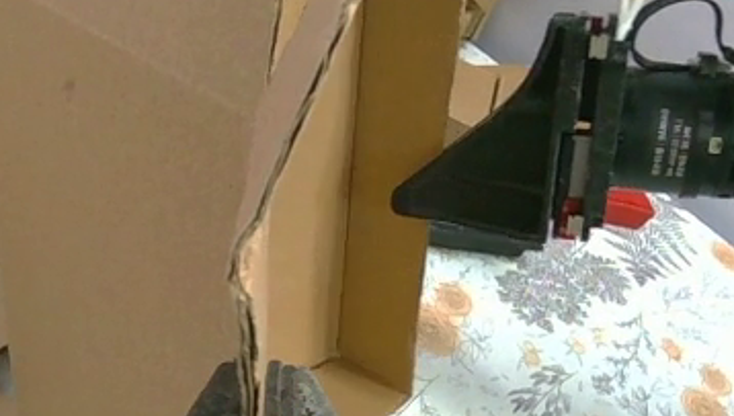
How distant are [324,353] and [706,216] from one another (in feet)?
1.70

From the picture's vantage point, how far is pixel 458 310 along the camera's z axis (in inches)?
24.67

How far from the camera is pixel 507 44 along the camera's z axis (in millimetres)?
941

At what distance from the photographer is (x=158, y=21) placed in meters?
0.15

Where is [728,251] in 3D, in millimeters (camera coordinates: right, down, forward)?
(328, 42, 838)

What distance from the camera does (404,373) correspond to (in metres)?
0.49

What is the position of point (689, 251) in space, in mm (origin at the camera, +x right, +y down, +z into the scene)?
(284, 40, 811)

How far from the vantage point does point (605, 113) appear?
1.274 feet

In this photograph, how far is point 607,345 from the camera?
66.7cm

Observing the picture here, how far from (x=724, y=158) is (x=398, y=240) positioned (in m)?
0.15

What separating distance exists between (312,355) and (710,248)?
497mm

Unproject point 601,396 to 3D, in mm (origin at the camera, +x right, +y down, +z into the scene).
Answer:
(162, 133, 623)

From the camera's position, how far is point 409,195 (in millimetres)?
433

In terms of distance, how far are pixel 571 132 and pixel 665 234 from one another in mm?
457

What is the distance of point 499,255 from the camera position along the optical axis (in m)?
0.69

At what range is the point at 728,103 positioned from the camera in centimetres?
39.1

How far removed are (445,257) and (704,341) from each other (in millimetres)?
226
